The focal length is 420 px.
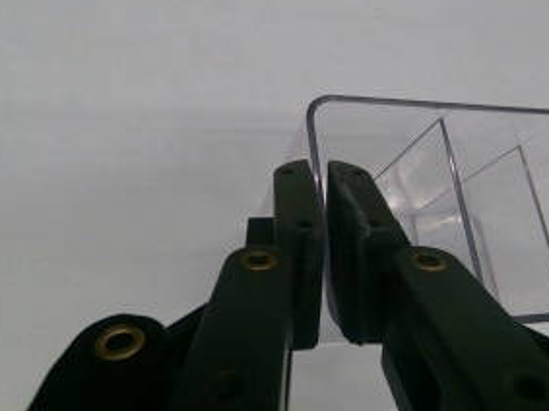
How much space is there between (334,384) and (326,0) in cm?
21.9

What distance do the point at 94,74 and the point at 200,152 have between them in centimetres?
6.7

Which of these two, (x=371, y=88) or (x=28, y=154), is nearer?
(x=28, y=154)

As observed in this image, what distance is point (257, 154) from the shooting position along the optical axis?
0.215 m

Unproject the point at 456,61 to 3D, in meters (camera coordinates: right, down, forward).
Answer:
(0.117, -0.093, 0.262)

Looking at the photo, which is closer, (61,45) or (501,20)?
(61,45)

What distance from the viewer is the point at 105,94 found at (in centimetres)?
21.1

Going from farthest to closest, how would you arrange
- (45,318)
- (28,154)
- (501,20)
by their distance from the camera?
1. (501,20)
2. (28,154)
3. (45,318)

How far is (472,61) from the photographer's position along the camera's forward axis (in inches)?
10.42

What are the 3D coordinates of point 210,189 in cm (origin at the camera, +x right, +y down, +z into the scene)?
(-3.1, -0.8, 20.4)

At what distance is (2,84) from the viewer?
204 millimetres

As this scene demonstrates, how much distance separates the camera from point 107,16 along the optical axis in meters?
0.225

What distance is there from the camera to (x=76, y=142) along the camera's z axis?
0.656 ft

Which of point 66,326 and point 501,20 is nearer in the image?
point 66,326

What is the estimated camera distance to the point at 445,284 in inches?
2.73

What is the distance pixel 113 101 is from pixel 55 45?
44mm

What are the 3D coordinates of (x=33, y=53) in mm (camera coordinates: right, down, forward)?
(-120, -76, 211)

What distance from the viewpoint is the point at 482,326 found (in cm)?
6.0

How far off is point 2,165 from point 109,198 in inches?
1.92

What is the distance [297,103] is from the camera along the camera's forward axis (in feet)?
0.751

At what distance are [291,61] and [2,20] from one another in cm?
15.0

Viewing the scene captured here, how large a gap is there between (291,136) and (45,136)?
118 millimetres

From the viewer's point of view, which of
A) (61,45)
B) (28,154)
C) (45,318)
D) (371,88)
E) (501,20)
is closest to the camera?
(45,318)
